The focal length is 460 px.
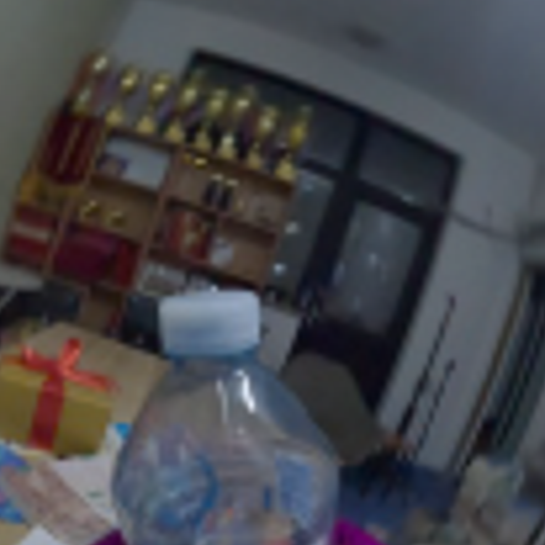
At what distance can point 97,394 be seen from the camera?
2.266ft

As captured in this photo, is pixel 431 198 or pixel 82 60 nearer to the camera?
pixel 82 60

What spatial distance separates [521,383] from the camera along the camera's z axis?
3.352m

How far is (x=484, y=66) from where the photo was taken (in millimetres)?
2806

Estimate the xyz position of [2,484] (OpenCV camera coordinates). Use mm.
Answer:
(-359, 273, 491)

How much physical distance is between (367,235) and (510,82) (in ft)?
5.587

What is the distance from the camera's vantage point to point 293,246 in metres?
3.551

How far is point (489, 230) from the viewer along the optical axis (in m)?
3.697

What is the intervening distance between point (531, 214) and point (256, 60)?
8.499 feet

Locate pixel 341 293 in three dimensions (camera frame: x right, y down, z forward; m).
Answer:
(0.541, 0.157, 3.608)

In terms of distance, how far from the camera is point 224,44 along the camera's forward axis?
3427 mm

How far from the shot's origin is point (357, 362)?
3.634 m

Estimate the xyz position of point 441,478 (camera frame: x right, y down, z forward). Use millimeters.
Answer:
(1513, 1733, 3542)

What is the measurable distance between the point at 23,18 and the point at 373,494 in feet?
12.408

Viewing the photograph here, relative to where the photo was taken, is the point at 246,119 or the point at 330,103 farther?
the point at 330,103

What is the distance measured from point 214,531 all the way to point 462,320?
4.003 meters

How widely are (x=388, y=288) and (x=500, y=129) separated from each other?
5.941ft

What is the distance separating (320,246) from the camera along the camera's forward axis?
3579 mm

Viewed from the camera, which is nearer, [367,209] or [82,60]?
[82,60]

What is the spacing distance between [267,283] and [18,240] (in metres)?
1.881

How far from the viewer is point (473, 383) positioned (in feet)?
12.254
